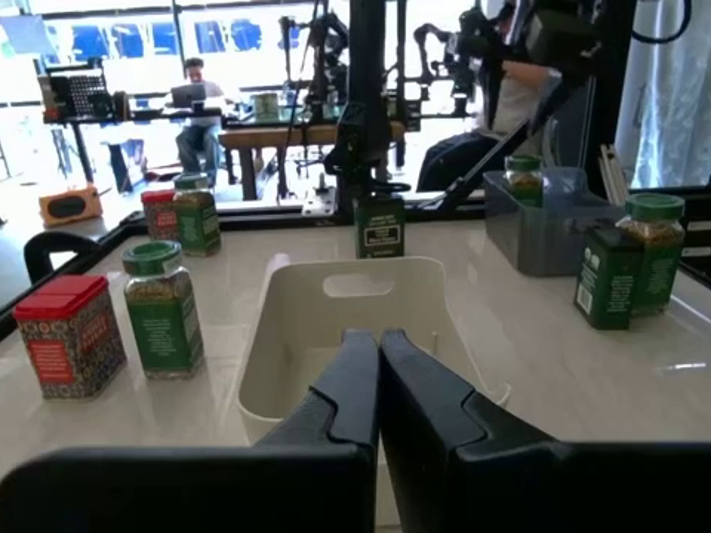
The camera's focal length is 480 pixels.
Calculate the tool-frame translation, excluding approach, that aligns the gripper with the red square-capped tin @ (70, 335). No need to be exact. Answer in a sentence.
In the gripper's own frame, pointing the fingers straight at the red square-capped tin @ (70, 335) calls for a shift of 21 centimetres left and 11 centimetres down.
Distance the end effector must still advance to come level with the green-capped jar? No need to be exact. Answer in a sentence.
For the fingertips to be even with the green-capped jar, the arm must advance 25 centimetres.
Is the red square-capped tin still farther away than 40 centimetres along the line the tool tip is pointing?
No.
